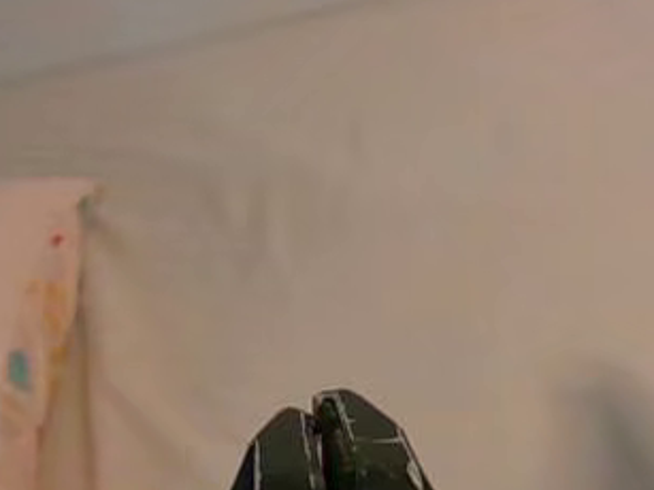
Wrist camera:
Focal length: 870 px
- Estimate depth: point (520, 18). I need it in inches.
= 38.0
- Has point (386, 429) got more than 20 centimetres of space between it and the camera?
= No.
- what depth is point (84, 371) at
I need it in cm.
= 66.1
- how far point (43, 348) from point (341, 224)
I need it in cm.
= 26.9
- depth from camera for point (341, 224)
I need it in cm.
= 74.7
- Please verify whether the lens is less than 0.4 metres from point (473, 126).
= No.
